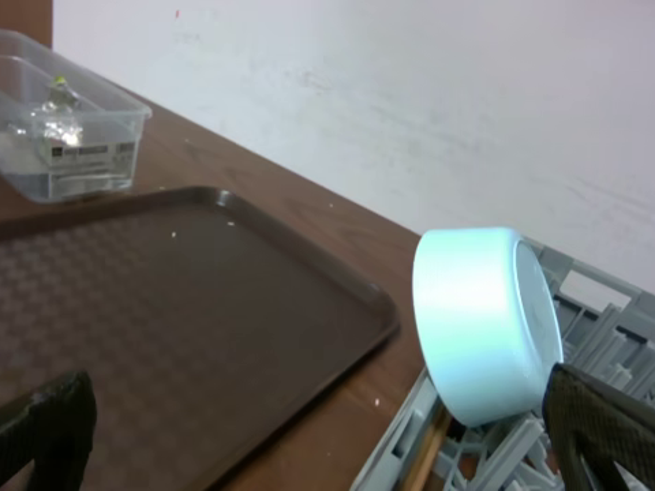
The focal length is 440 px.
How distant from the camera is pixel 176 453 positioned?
0.855 ft

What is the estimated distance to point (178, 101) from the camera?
0.81 m

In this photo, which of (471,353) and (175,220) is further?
(175,220)

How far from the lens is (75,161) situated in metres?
0.44

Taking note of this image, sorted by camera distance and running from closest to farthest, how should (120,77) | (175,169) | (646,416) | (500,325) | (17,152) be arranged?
(646,416) < (500,325) < (17,152) < (175,169) < (120,77)

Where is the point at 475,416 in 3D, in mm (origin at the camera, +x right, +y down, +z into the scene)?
(77, 89, 232)

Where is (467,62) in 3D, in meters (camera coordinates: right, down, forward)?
(0.175, -0.230, 0.553)

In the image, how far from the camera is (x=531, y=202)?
56.6cm

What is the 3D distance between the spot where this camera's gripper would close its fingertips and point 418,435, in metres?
0.14

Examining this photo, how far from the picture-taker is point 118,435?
0.26 m

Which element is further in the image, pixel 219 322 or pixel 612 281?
pixel 612 281

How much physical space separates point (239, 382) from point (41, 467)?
25.2cm

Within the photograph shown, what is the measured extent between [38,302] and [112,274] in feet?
0.21

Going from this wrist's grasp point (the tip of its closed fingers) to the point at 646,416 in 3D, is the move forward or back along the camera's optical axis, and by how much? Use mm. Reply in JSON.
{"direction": "back", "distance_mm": 23}

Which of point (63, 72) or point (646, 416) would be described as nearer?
point (646, 416)

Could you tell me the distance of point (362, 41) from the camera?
0.61 m

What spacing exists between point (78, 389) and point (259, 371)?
0.846 ft

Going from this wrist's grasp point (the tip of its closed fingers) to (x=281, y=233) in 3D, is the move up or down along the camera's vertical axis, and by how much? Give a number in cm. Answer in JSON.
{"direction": "up", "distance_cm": 4.8}

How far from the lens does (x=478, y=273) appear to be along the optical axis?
22.7 centimetres

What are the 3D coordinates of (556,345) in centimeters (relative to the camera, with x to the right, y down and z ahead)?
(13.2, 5.8, 25.6)

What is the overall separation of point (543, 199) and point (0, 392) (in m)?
0.57

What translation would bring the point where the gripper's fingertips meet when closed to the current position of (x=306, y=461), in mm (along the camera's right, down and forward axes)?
(-12, 105, 189)

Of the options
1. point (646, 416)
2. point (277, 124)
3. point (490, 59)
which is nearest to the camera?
point (646, 416)

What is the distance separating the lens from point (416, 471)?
26.8 cm

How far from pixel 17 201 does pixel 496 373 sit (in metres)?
0.46

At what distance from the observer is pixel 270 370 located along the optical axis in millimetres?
339

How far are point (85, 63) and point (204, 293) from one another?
766 millimetres
